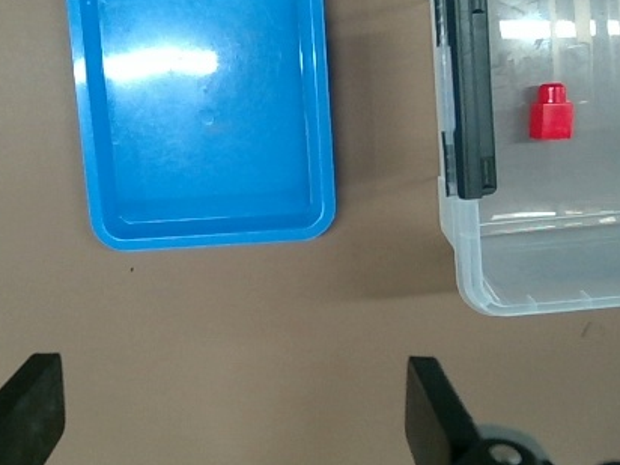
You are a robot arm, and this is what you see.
which farther the empty blue tray located at (202,89) or the black latch located at (465,80):
The empty blue tray
straight-line distance the empty blue tray located at (202,89) to the black latch located at (465,80):
0.29 metres
the red block located at (550,112) estimated length:
0.06 metres
